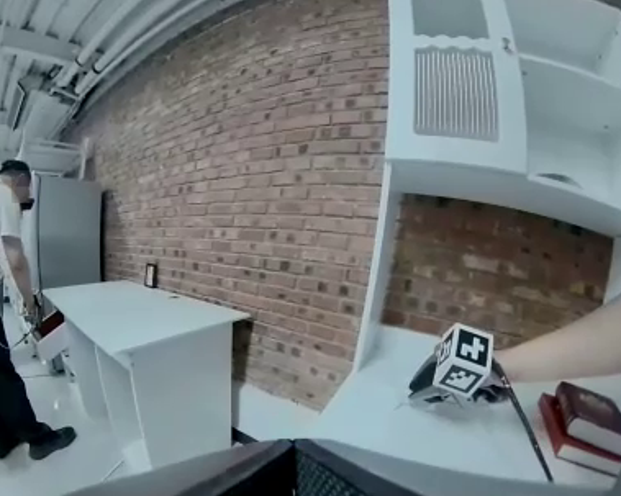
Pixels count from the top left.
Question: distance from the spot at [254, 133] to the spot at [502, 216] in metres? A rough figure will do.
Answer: Around 0.99m.

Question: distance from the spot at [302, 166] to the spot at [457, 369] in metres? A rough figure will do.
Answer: Around 0.87m.

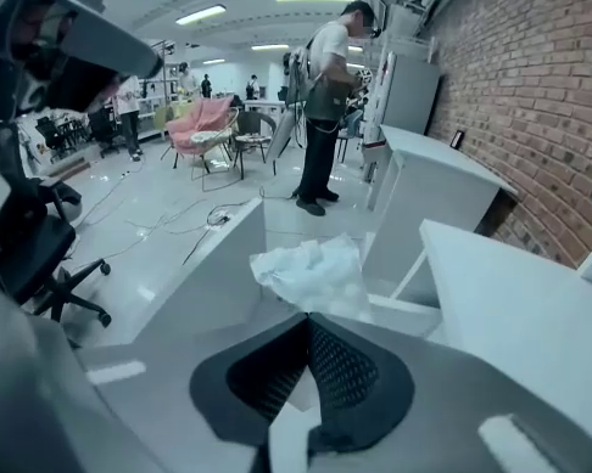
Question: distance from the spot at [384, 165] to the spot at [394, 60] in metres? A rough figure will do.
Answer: Around 1.22m.

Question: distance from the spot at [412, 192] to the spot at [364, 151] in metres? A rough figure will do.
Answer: Around 0.86m.

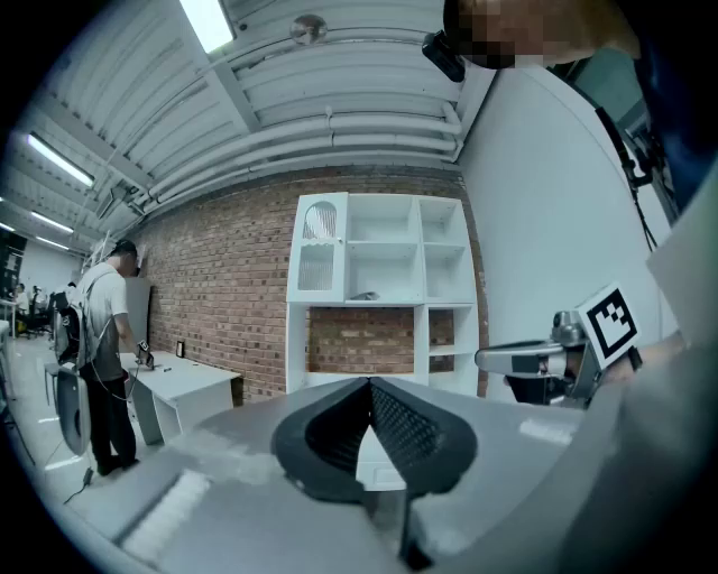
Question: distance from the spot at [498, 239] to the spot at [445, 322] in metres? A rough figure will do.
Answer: Around 0.69m.

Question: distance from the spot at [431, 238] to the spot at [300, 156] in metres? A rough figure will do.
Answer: Around 1.29m.

